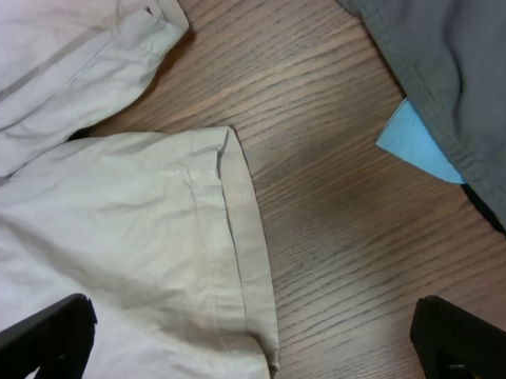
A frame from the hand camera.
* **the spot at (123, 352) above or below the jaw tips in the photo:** below
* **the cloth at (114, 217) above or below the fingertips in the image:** above
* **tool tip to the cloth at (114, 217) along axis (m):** 0.21
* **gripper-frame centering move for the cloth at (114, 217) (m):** left by 0.13 / down by 0.09
